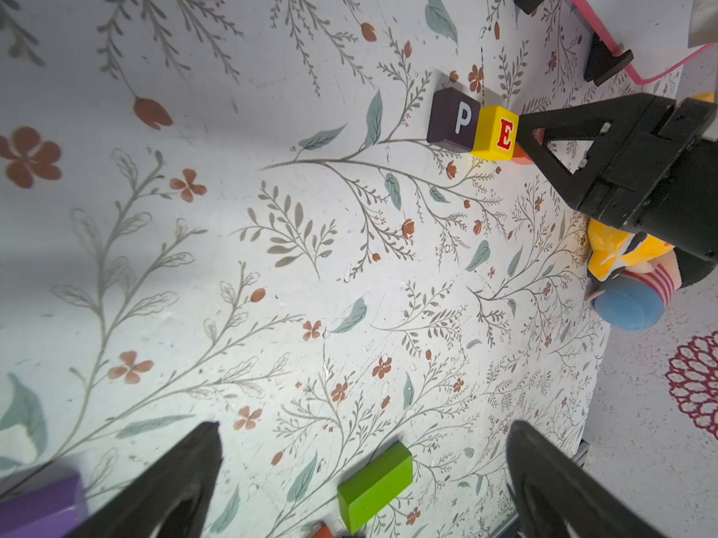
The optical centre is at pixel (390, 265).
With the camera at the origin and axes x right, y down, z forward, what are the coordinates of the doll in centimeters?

(33.9, 1.5, 39.4)

